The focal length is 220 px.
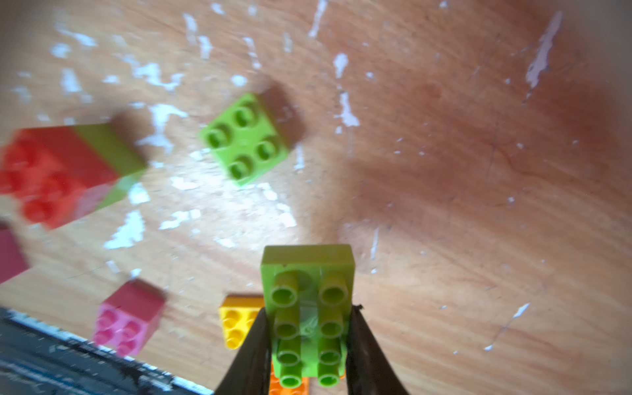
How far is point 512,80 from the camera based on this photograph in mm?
104

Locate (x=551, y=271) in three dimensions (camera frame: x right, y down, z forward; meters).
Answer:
(0.144, 0.043, 0.131)

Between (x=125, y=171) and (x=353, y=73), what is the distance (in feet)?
0.415

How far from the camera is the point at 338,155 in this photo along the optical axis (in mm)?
120

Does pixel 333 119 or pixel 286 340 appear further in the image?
pixel 333 119

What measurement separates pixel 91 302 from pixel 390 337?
224mm

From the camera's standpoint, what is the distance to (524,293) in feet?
0.451

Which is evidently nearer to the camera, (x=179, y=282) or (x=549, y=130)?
(x=549, y=130)

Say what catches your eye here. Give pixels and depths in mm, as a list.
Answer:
- long green lego brick [308,308]: 83 mm

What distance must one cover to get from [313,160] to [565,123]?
124mm

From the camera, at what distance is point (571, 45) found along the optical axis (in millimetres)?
98

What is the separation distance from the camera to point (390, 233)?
132 millimetres

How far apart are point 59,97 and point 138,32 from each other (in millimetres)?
61

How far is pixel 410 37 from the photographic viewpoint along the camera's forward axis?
101mm

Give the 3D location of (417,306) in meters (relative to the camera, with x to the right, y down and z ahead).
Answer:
(0.071, 0.070, 0.146)

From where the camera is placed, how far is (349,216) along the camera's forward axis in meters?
0.131

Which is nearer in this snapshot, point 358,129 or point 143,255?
point 358,129

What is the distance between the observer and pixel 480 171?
0.117 m
